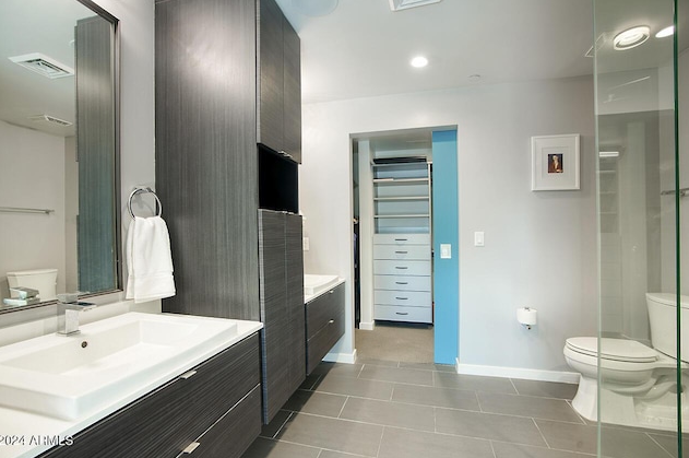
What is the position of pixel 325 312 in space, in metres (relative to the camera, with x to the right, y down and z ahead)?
(-0.14, 0.65, 2.35)

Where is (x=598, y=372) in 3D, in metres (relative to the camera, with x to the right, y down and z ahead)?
(1.14, 0.64, 1.34)

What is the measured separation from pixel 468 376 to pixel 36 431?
2.78m

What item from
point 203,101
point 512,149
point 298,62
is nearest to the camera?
point 203,101

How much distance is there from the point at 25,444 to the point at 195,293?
0.97 m

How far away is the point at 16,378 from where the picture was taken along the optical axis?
0.79 meters

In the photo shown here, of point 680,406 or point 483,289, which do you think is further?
point 483,289

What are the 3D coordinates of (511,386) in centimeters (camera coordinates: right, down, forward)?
(137, 129, 245)

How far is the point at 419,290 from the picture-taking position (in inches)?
158

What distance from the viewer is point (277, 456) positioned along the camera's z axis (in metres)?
1.66

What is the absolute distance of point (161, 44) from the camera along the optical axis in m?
1.65

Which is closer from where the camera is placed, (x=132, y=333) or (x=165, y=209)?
(x=132, y=333)

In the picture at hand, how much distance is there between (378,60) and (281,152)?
1.14 meters

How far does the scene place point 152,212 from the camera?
1.63 m

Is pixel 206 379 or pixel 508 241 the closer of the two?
pixel 206 379

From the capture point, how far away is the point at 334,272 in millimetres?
2957

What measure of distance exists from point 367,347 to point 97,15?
10.8 feet

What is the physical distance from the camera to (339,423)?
1.95 m

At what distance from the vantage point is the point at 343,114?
9.60ft

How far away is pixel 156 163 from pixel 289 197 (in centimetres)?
77

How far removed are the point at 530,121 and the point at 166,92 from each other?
2747 mm

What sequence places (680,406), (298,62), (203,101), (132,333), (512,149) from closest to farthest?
(680,406)
(132,333)
(203,101)
(298,62)
(512,149)

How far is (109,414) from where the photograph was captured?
0.77 metres
